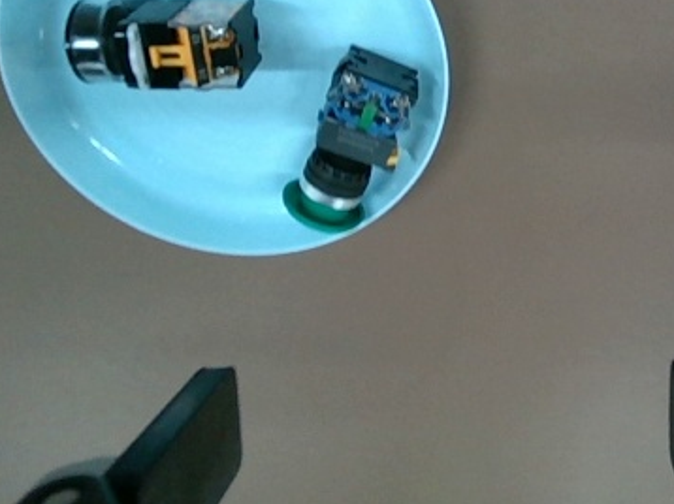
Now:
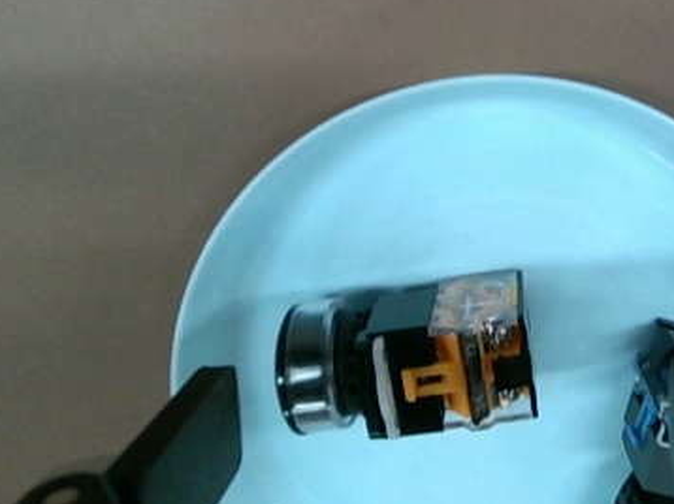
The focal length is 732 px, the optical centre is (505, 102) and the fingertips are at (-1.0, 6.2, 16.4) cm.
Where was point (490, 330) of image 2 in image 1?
[211, 29]
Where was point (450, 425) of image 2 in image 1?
[184, 86]
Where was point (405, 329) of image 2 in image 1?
[155, 22]
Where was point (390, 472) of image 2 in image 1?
[158, 120]
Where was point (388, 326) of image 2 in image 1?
[144, 18]
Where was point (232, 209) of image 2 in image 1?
out of view
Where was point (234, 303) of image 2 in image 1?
out of view
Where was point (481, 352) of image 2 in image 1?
[203, 42]
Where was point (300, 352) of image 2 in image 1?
[82, 28]
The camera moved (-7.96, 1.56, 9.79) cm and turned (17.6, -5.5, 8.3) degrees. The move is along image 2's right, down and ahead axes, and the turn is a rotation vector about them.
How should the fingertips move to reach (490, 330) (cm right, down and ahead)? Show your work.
In image 1: (211, 29)
Lens distortion: small
Corrected for the turn = (211, 29) rotated by (-17.6, 5.5, -8.3) degrees = (293, 293)
Parallax in x = 293 − 490 = -197 px
Pixels from centre = 293 − 505 = -212 px
Depth = (focal length × move right − pixels from centre × move ahead) ÷ parallax = (732 × (-7.96) − (-212) × 9.79) ÷ (-197) = (-5826.72 − (-2075.48)) ÷ (-197) = -3751.24 ÷ (-197) = 19.0 cm
Right of the camera = (x − centre x) × depth ÷ focal length = (490 − 505) × 19.0 ÷ 732 = -0.4 cm
Down from the camera = (y − centre y) × depth ÷ focal length = (330 − 102) × 19.0 ÷ 732 = 5.9 cm
Offset = (right, down, depth) − fingertips = (-0.4, 5.9, 19.0) − (-1.0, 6.2, 16.4) = (0.6, -0.3, 2.6) cm
If I closed now, would that point be between the fingertips? no
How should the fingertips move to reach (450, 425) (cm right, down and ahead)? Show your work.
In image 1: (184, 86)
Lens distortion: small
Corrected for the turn = (184, 86) rotated by (-17.6, 5.5, -8.3) degrees = (269, 356)
Parallax in x = 269 − 450 = -181 px
Pixels from centre = 269 − 505 = -236 px
Depth = (focal length × move right − pixels from centre × move ahead) ÷ parallax = (732 × (-7.96) − (-236) × 9.79) ÷ (-181) = (-5826.72 − (-2310.44)) ÷ (-181) = -3516.28 ÷ (-181) = 19.4 cm
Right of the camera ≈ -1.4 cm
Down from the camera ≈ 8.7 cm
Offset = (right, down, depth) − fingertips = (-1.4, 8.7, 19.4) − (-1.0, 6.2, 16.4) = (-0.4, 2.5, 3.0) cm
If I closed now, would that point be between the fingertips? no
